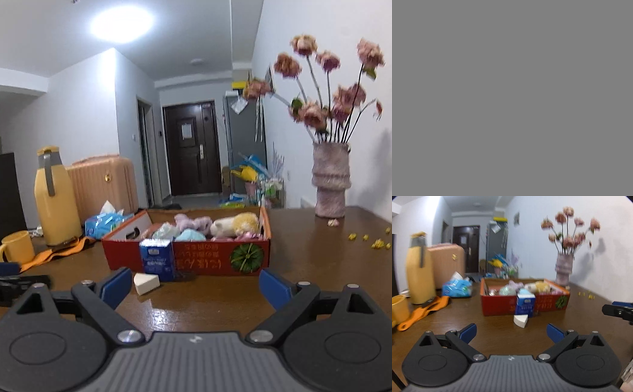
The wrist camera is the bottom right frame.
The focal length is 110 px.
Question: So how far away from us is the white wedge-shaped sponge at column 521, row 320 in this picture? (in cm) Just the number.
Answer: 31.0

Question: So how far away from us is the small blue carton at column 525, row 305 in this picture? (in cm) Just the number.
Answer: 33.1

Question: So how far away from us is the red cardboard box at column 497, row 304 in this picture? (in cm) Just the number.
Answer: 34.3

Question: With the gripper opened to 3 cm, will the white wedge-shaped sponge at column 521, row 320 fit between the fingers?
Answer: no

